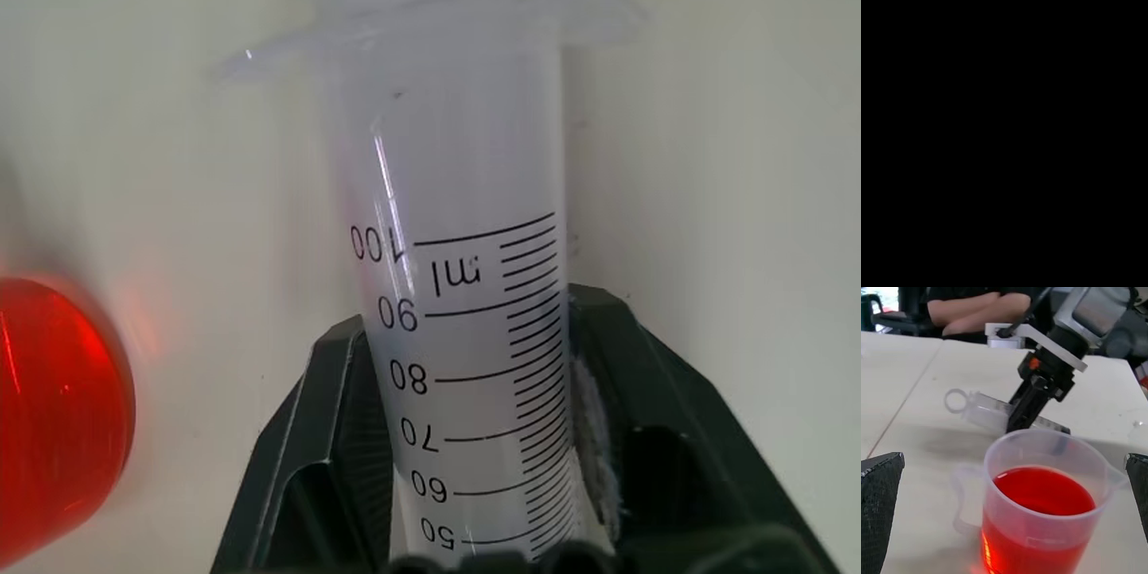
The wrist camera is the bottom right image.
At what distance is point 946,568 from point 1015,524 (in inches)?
3.76

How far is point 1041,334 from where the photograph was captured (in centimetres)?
34.0

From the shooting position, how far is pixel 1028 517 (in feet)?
0.65

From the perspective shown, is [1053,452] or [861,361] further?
[861,361]

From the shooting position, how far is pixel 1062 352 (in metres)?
0.33

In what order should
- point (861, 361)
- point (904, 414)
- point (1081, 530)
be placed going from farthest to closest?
point (861, 361), point (904, 414), point (1081, 530)

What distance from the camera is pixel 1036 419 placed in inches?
15.53

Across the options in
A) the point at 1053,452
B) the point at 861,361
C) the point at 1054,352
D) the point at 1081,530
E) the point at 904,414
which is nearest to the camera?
the point at 1081,530

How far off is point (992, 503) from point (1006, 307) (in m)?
0.90

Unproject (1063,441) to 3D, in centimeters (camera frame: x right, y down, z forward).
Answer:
(4.7, 0.9, 26.4)

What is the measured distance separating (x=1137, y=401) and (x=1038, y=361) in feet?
0.88

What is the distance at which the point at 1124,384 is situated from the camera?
0.59 meters

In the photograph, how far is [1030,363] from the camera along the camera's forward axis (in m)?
0.35

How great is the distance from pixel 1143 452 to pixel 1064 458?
201 millimetres

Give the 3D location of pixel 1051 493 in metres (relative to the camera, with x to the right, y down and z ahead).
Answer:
(0.037, 0.050, 0.257)

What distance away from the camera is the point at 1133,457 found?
0.328 feet

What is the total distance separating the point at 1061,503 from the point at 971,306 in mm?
903

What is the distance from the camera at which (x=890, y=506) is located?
88mm

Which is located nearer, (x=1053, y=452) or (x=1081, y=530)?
(x=1081, y=530)

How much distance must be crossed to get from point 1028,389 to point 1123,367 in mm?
377

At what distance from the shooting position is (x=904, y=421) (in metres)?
0.42

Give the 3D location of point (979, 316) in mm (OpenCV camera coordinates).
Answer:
(-80, -358, 1011)

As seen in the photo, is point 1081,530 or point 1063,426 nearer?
point 1081,530
